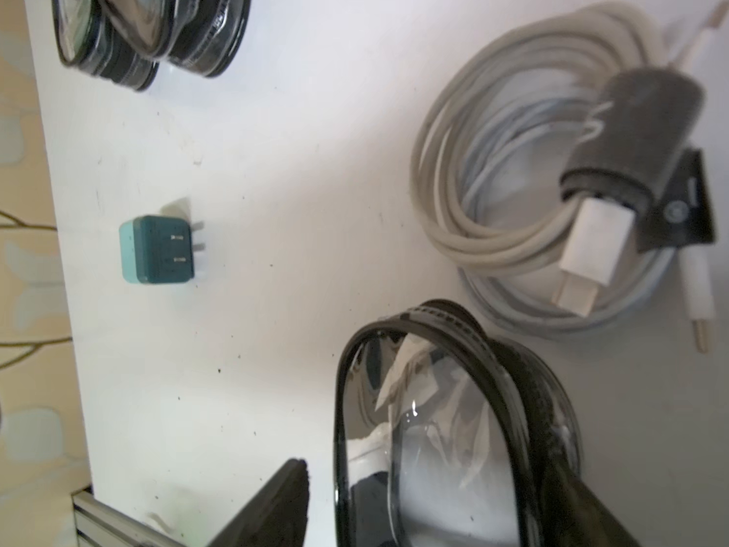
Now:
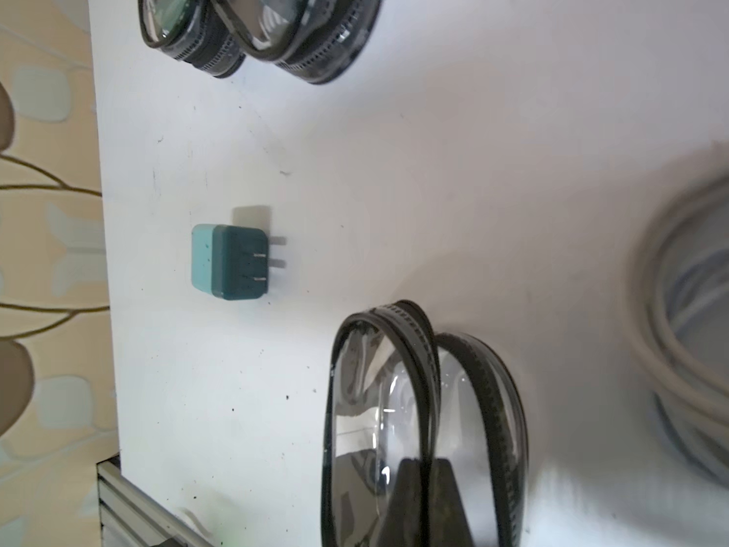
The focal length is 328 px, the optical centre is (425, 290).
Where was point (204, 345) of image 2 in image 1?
[151, 343]
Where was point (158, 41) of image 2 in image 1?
[72, 60]
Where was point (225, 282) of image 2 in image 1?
[148, 266]
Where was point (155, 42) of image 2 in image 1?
[70, 61]
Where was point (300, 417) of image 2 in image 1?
[231, 385]
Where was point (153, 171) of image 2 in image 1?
[96, 192]
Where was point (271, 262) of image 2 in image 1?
[194, 248]
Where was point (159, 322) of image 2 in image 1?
[113, 334]
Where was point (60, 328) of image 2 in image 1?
[24, 362]
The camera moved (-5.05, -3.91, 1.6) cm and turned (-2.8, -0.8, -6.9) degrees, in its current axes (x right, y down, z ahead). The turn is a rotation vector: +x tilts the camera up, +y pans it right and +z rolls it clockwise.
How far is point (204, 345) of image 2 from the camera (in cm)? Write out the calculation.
Match in image 1: (151, 343)
Lens distortion: small
Corrected for the turn = (151, 343) rotated by (2.8, 0.8, 6.9) degrees = (156, 294)
Disparity in y = 294 - 345 = -51 px
Pixels from centre = 294 - 290 = 4 px
Depth = (focal length × move down - pixels from centre × move ahead) / disparity = (328 × (-3.91) - 4 × 1.6) / (-51) = (-1282.48 - 6.4) / (-51) = -1288.88 / (-51) = 25.3 cm
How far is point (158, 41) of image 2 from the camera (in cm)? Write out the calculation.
Match in image 1: (72, 60)
Lens distortion: small, but non-square pixels can throw off triangulation
Depth ≈ 19.3 cm
